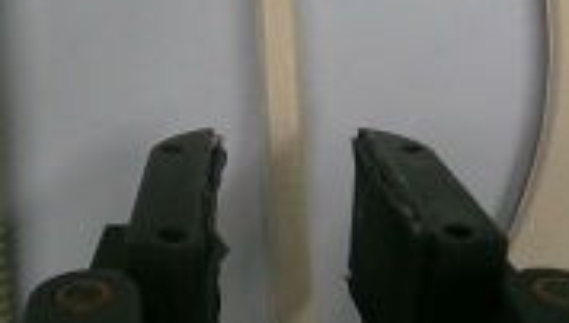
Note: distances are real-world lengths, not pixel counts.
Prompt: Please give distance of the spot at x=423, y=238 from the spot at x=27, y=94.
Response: 0.076 m

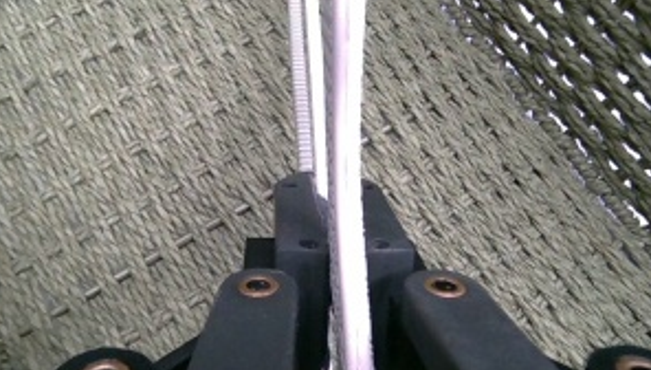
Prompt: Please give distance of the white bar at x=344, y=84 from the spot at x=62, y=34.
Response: 0.202 m

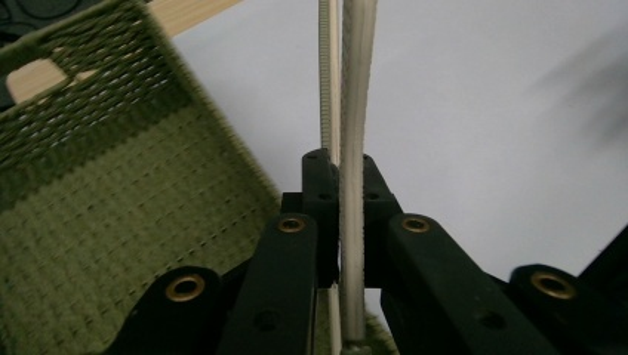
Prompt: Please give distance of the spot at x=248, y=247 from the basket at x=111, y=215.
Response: 0.144 m

